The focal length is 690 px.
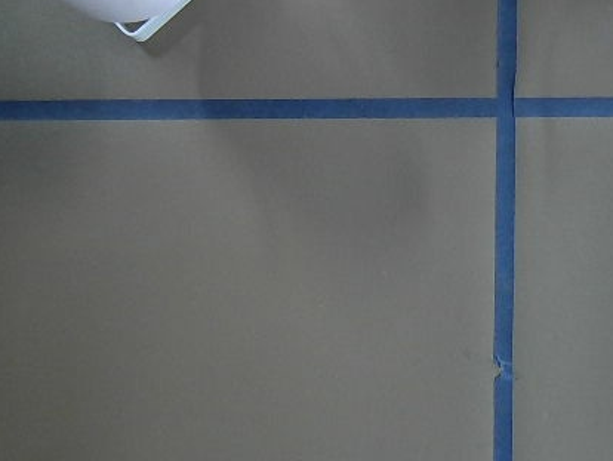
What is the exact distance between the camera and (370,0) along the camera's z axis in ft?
1.13

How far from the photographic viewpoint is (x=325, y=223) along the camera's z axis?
0.35 m

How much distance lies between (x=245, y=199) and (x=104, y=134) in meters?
0.08

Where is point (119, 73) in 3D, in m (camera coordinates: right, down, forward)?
(-0.092, -0.078, 0.355)

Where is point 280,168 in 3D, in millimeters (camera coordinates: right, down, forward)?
(-13, -31, 352)

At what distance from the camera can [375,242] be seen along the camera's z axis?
0.35 m

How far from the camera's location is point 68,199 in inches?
14.19

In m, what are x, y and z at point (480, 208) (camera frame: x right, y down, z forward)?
(0.089, -0.011, 0.345)

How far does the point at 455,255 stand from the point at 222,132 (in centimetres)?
13.3

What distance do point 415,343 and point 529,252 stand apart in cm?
7.5

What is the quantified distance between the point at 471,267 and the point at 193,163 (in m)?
0.15

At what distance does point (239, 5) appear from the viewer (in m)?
0.35

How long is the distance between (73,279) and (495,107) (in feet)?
0.76

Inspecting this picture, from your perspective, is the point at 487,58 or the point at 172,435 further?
the point at 172,435

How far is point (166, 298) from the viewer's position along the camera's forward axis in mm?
360

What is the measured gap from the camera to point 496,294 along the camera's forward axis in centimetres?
34.7

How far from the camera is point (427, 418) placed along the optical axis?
354 millimetres

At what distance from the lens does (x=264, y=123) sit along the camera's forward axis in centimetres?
35.1

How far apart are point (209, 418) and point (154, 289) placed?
0.238 ft
